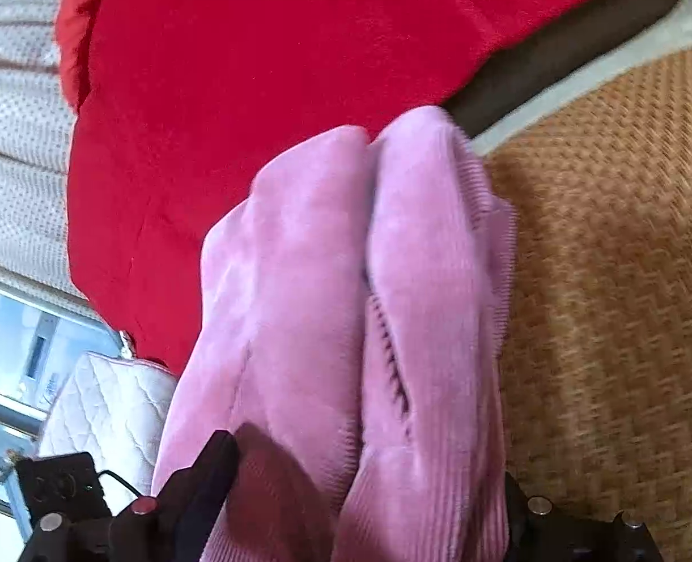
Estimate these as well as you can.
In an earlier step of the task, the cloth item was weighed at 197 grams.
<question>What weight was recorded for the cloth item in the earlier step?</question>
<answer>197 grams.</answer>
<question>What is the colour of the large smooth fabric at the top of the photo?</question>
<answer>The large smooth fabric at the top is red.</answer>
<question>Find the distance between the spot at <328, 310> and the camera. (Unit: centimeters) A rough figure will do. Write numbers in words.</question>
<answer>eleven centimetres</answer>
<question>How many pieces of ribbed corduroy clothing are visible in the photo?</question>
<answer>One piece.</answer>
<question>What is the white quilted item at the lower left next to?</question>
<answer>The white quilted item is next to the red fabric.</answer>
